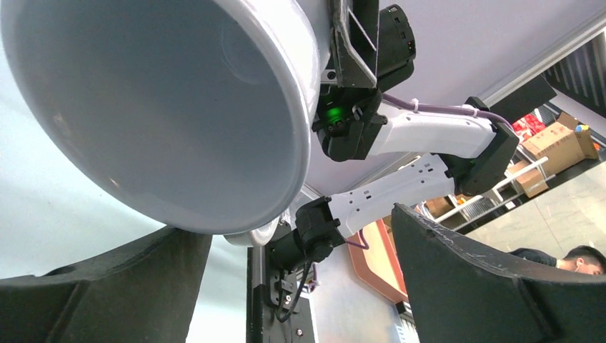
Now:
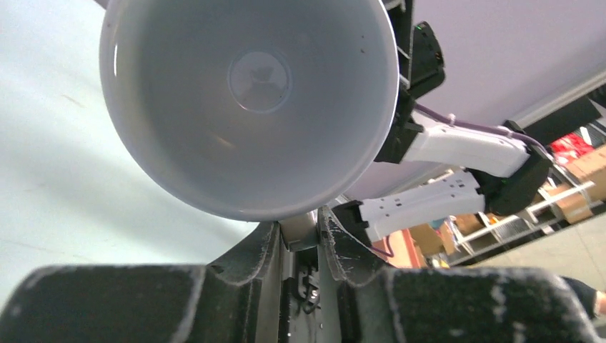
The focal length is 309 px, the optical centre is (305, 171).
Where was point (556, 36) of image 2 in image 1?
[512, 16]
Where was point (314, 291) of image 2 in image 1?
[288, 296]
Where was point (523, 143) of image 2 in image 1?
[489, 121]
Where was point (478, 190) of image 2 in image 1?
[447, 173]
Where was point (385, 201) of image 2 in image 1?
[354, 194]
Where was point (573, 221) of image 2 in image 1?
[532, 195]
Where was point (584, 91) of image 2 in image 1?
[540, 70]
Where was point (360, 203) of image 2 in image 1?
[328, 199]
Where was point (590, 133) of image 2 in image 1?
[541, 112]
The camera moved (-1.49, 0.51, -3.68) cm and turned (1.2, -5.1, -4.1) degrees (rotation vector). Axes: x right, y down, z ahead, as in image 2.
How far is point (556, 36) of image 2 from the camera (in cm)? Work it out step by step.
In image 1: (512, 16)
Lens distortion: small
With the camera's turn undone = (512, 16) rotated by (-1.2, 5.1, 4.1) degrees = (563, 31)
Disparity in x = 563 - 556 = 7 px, too small to triangulate
Depth by eye ≈ 63.9 cm
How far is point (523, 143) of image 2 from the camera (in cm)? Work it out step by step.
In image 1: (489, 121)
Lens distortion: small
With the camera's turn undone = (489, 121) rotated by (-1.2, 5.1, 4.1) degrees = (531, 140)
Disparity in x = 531 - 523 = 8 px, too small to triangulate
Depth by eye ≈ 44.1 cm
